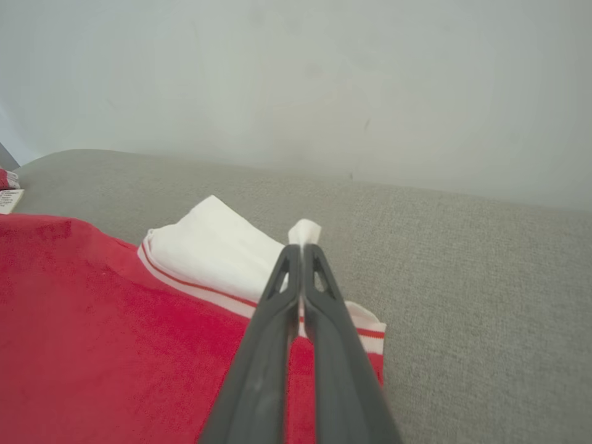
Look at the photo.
[INFO] how much farther the spot at pixel (475, 34) is than the spot at pixel (351, 243): 124 millimetres
[INFO] farther target (the spot at pixel (563, 37), the spot at pixel (164, 399)): the spot at pixel (563, 37)
[INFO] camera depth of the spot at pixel (259, 191): 219 millimetres
[INFO] the spot at pixel (105, 406) vs the spot at pixel (499, 97) nearer: the spot at pixel (105, 406)
[INFO] dist the spot at pixel (499, 97) to the spot at pixel (259, 191): 298 millimetres
